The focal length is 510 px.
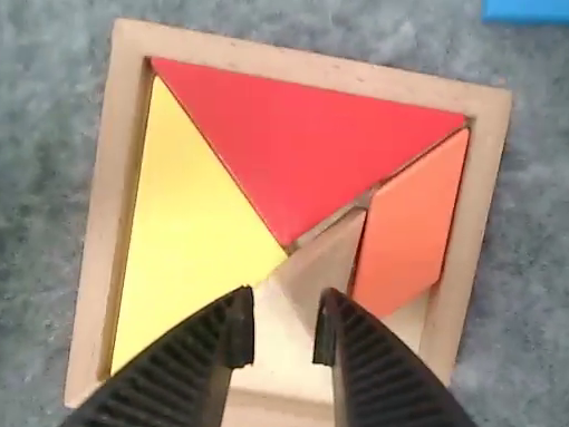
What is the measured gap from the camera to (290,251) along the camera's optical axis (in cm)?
16.7

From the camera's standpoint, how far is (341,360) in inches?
4.12

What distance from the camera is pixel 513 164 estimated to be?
0.555ft

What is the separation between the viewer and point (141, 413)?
8.7cm

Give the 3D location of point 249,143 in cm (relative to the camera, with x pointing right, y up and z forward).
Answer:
(-1.1, 2.2, 15.9)

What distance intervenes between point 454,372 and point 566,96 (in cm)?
9.9

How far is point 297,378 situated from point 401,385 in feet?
0.263

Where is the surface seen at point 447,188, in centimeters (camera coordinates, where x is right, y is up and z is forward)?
(5.1, 0.8, 16.0)

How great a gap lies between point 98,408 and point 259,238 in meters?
0.085

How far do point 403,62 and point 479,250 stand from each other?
0.216 ft

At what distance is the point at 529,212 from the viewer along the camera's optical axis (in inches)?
6.72

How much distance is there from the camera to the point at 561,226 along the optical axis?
17.2 cm

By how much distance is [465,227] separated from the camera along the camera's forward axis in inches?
6.42

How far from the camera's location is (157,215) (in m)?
0.166

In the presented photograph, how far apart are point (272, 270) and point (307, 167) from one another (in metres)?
0.036

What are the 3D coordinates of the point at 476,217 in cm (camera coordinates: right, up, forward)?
(6.2, -0.1, 16.3)

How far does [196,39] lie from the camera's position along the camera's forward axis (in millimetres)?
157
